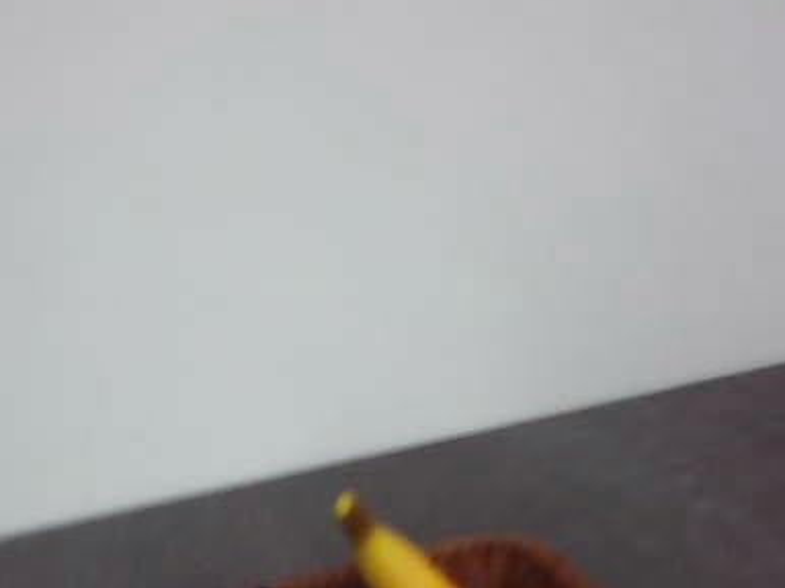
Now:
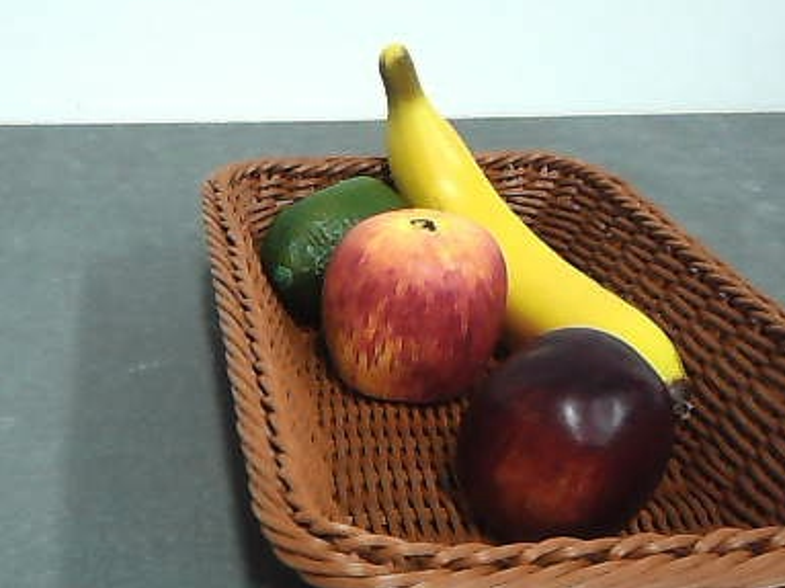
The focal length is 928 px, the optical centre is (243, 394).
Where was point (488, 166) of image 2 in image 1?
[448, 560]
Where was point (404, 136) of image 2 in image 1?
[370, 565]
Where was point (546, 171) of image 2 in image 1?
[498, 553]
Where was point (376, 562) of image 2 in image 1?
out of view
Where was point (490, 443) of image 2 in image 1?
out of view
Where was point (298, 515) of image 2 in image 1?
out of view
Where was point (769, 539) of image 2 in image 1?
out of view
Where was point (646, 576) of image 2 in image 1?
out of view
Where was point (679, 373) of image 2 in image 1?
out of view
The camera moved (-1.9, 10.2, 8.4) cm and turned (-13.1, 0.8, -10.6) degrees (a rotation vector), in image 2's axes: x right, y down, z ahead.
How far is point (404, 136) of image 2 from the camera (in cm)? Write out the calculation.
Same point in image 1: (370, 565)
Lens distortion: small
With the camera's turn undone = (370, 565) rotated by (13.1, -0.8, 10.6) degrees = (341, 371)
Parallax in y = 371 - 136 = 235 px
Pixels from centre = 371 - 394 = -23 px
Depth = (focal length * move down - pixels from centre * move ahead) / parallax = (928 * 10.2 - (-23) * 8.4) / 235 = (9465.6 - (-193.2)) / 235 = 9658.8 / 235 = 41.1 cm
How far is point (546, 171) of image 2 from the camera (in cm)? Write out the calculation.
Same point in image 1: (498, 553)
Lens distortion: small
With the camera's turn undone = (498, 553) rotated by (13.1, -0.8, 10.6) degrees = (466, 382)
Parallax in y = 382 - 171 = 211 px
Pixels from centre = 382 - 394 = -12 px
Depth = (focal length * move down - pixels from centre * move ahead) / parallax = (928 * 10.2 - (-12) * 8.4) / 211 = (9465.6 - (-100.8)) / 211 = 9566.4 / 211 = 45.3 cm
